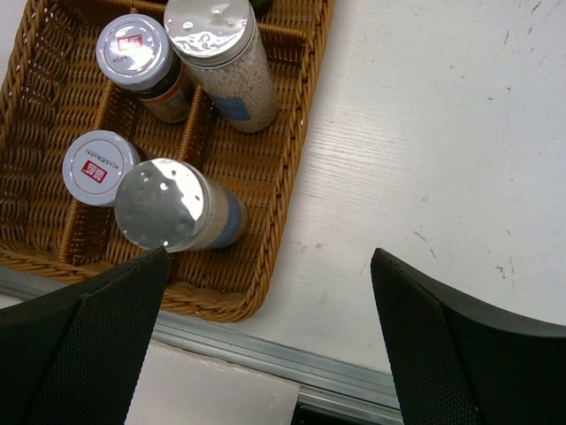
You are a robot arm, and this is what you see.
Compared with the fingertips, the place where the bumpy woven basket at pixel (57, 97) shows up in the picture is higher.
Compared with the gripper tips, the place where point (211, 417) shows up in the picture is lower.
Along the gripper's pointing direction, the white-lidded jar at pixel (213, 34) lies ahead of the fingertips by 145 mm.
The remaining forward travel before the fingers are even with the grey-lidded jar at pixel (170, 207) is 53 mm.
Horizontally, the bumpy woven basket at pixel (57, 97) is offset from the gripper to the left.
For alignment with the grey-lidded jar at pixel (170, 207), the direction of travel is left.
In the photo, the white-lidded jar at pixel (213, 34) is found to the left of the gripper.
